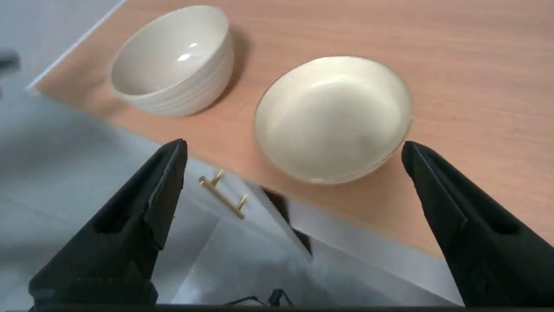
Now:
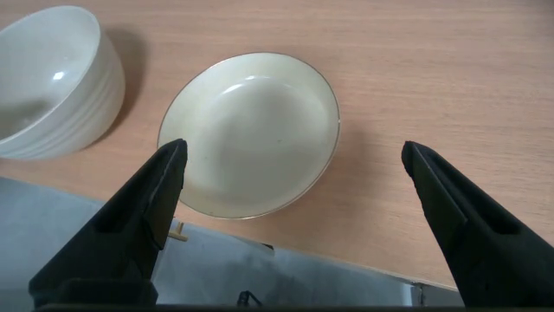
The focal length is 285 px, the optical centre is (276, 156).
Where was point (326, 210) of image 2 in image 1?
[388, 190]
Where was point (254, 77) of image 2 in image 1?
[339, 77]
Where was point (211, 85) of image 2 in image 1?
[303, 78]
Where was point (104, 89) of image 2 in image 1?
[222, 68]
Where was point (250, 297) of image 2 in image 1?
[282, 295]
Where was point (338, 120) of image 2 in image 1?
[410, 120]
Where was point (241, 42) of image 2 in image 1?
[331, 48]
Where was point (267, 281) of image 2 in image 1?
[301, 286]
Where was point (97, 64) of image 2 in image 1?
[224, 47]
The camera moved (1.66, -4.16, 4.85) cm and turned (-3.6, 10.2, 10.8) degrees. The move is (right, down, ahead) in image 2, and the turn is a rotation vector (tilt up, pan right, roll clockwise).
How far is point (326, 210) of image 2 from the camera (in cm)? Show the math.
Match in image 1: (388, 190)
Lens distortion: small
Without the rotation = (388, 190) rotated by (3.6, -10.2, -10.8) degrees = (335, 155)
Shift in y = 155 - 210 = -55 px
Pixels from centre = 155 - 156 = -1 px
Depth = (focal length * move down - pixels from centre * move ahead) / shift = (285 * (-4.16) - (-1) * 4.85) / (-55) = (-1185.6 - (-4.85)) / (-55) = -1180.75 / (-55) = 21.5 cm
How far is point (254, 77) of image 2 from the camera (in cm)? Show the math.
Match in image 1: (339, 77)
Lens distortion: small
Without the rotation = (339, 77) rotated by (3.6, -10.2, -10.8) degrees = (271, 53)
Shift in y = 53 - 77 = -24 px
Pixels from centre = 53 - 156 = -103 px
Depth = (focal length * move down - pixels from centre * move ahead) / shift = (285 * (-4.16) - (-103) * 4.85) / (-24) = (-1185.6 - (-499.55)) / (-24) = -686.05 / (-24) = 28.6 cm
